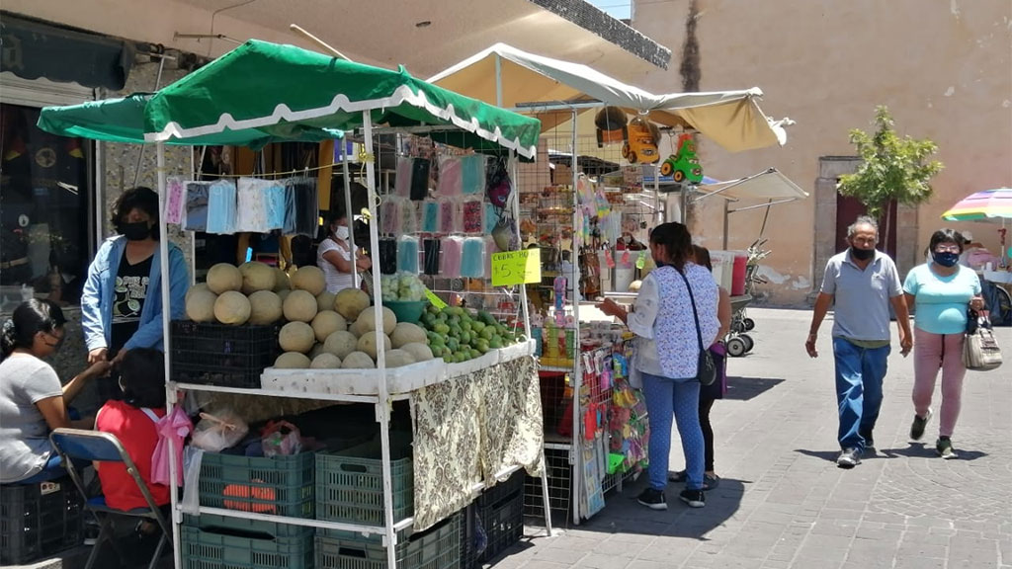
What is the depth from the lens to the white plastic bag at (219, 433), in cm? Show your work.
Opposite edges: (192, 432), (248, 432)
Real size across the line of sight ≈ 25.9 cm
Size in pixels = 248 − 192 = 56 px
Focal length ≈ 960 px
Distance from the camera = focal length × real size ÷ size in pixels = 960 × 25.9 ÷ 56 = 444.0 cm
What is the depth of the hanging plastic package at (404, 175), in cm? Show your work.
Opposite edges: (405, 157), (402, 197)
Real size across the line of sight ≈ 21.8 cm
Size in pixels = √((405 − 402)² + (197 − 157)²) = 40 px
Distance from the camera = focal length × real size ÷ size in pixels = 960 × 21.8 ÷ 40 = 523.2 cm
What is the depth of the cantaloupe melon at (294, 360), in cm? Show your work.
Opposite edges: (274, 360), (311, 360)
Real size across the line of sight ≈ 15.9 cm
Size in pixels = 311 − 274 = 37 px
Distance from the camera = focal length × real size ÷ size in pixels = 960 × 15.9 ÷ 37 = 412.5 cm
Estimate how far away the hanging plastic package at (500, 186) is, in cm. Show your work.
Opposite edges: (500, 156), (497, 208)
Real size across the line of sight ≈ 29.2 cm
Size in pixels = √((500 − 497)² + (208 − 156)²) = 52 px
Distance from the camera = focal length × real size ÷ size in pixels = 960 × 29.2 ÷ 52 = 539.1 cm
